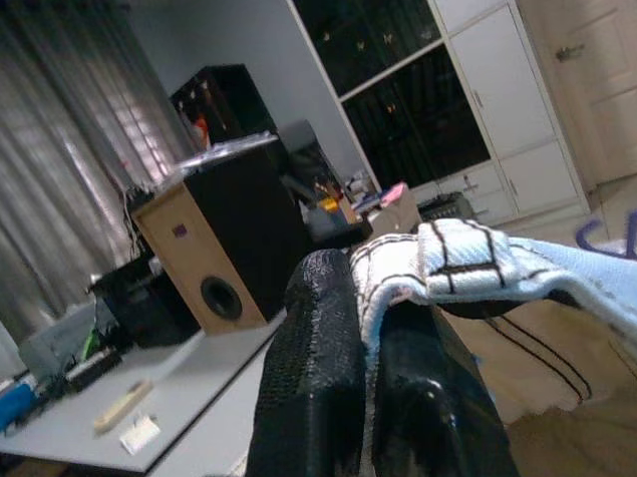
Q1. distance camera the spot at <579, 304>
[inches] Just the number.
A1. 2.7

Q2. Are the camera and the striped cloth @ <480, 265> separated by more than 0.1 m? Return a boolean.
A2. false

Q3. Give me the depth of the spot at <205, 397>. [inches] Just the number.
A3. 25.1

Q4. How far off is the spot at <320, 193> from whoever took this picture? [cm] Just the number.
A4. 118.8

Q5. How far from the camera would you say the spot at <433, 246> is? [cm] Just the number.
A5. 6.8

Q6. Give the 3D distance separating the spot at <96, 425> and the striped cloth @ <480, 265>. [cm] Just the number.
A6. 82.6

